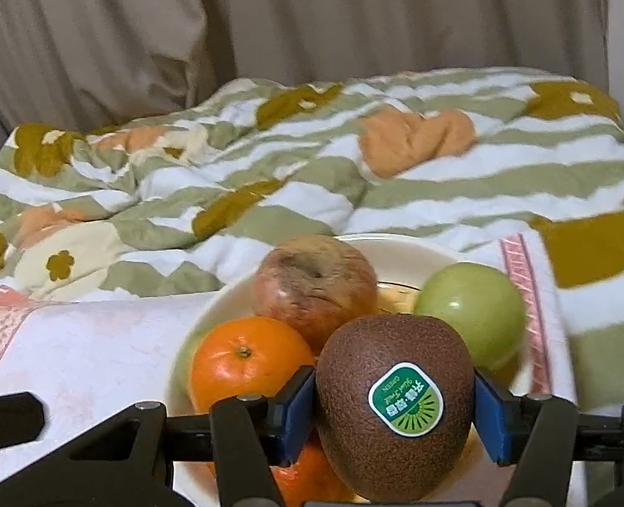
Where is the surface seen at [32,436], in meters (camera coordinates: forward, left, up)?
(0.149, 0.113, -0.069)

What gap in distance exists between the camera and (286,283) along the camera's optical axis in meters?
0.239

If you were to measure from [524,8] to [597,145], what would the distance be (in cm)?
69.8

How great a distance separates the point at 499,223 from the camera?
53.7 centimetres

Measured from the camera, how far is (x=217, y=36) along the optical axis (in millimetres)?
1303

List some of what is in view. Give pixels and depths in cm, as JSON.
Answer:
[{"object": "green apple", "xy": [471, 309], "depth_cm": 19.0}, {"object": "reddish apple", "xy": [316, 283], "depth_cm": 23.8}, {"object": "kiwi", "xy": [395, 409], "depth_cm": 11.3}]

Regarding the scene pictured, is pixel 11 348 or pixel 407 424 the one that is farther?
pixel 11 348

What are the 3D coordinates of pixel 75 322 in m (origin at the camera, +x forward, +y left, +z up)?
(0.382, 0.217, -0.060)

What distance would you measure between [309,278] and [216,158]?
2.904 ft

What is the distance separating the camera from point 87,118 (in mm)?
1476

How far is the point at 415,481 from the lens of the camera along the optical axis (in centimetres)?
11.4

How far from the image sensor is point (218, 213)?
79.6cm

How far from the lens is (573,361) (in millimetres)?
349

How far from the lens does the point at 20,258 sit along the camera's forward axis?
2.844 ft

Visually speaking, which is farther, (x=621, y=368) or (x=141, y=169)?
(x=141, y=169)

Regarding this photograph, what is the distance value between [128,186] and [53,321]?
67.9cm

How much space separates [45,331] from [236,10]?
116.2 cm

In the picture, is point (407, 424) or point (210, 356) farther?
point (210, 356)
